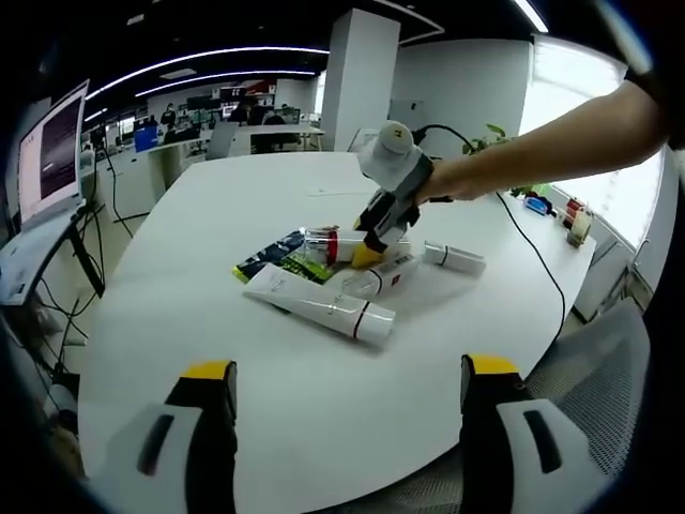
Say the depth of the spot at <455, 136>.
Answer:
2455 mm
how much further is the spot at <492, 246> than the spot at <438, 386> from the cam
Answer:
269 mm
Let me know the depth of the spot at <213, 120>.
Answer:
4002 mm
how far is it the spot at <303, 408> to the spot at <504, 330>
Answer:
290 mm
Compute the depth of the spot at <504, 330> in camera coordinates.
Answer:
262 mm
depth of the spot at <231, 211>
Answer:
456 mm
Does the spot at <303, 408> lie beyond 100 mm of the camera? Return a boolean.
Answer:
true
